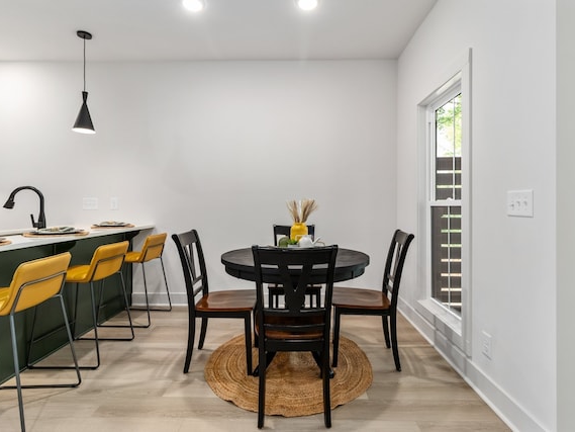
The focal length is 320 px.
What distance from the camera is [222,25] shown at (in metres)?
2.88

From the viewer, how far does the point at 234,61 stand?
3566mm

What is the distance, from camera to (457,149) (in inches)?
100

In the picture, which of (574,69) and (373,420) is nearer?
(574,69)

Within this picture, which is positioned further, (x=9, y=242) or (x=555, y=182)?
(x=9, y=242)

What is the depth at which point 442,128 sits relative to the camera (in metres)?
2.80

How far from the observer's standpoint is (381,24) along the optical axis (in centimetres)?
287

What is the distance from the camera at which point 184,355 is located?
2406mm

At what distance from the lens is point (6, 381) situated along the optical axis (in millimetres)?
1994

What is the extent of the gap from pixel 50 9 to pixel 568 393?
4118 mm

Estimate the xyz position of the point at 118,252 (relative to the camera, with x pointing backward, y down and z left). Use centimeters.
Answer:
(-239, 27, 125)

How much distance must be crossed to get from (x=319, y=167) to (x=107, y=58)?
102 inches

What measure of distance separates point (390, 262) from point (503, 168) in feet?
3.45

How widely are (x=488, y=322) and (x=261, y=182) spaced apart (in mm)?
2448

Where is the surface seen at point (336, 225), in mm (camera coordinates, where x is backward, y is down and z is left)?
(-3596, 100, -537)

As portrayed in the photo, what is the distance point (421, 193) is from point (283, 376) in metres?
1.94

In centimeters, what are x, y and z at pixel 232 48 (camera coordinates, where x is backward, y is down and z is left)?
(-329, -171, 56)

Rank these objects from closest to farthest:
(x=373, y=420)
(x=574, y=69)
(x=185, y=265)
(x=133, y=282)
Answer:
1. (x=574, y=69)
2. (x=373, y=420)
3. (x=185, y=265)
4. (x=133, y=282)

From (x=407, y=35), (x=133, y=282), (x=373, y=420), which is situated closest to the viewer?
(x=373, y=420)

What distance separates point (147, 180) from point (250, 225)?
4.11 feet

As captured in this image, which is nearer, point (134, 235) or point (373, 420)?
point (373, 420)

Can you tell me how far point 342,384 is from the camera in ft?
6.56

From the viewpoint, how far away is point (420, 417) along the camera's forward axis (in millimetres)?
1717
